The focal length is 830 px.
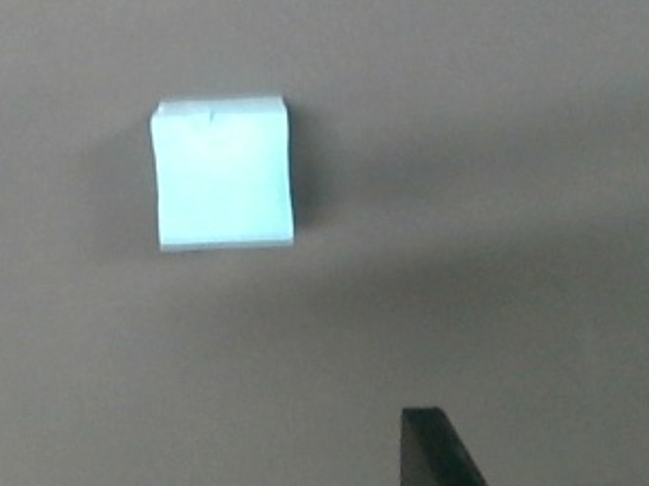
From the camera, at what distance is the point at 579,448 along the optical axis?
0.485 m

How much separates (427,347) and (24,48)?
0.262 metres

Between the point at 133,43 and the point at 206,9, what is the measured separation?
0.040 metres

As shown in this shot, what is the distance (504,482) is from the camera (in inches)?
19.18

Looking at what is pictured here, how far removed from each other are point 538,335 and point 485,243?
0.059 m

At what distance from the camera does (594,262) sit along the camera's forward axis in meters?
0.455

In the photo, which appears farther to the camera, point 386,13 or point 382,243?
point 382,243

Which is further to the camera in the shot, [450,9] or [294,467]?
[294,467]

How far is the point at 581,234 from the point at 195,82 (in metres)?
0.213

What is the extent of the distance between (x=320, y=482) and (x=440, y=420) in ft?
1.124

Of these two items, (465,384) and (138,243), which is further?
(465,384)

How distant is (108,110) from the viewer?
408 millimetres

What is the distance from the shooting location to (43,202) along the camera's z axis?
41.8 cm

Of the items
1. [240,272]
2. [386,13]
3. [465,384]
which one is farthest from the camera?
[465,384]

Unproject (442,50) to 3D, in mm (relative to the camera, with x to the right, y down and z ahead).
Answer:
(58, -96, 416)

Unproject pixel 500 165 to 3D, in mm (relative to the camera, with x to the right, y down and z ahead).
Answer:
(88, -40, 436)

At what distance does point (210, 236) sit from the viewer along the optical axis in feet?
1.194

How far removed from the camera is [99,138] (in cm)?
41.1

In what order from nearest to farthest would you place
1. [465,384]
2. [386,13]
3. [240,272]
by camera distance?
1. [386,13]
2. [240,272]
3. [465,384]

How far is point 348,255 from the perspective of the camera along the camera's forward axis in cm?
44.2

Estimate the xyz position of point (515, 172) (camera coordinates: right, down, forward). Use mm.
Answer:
(95, -37, 437)

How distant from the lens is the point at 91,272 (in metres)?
0.431

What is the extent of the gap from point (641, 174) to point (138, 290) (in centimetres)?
26.6
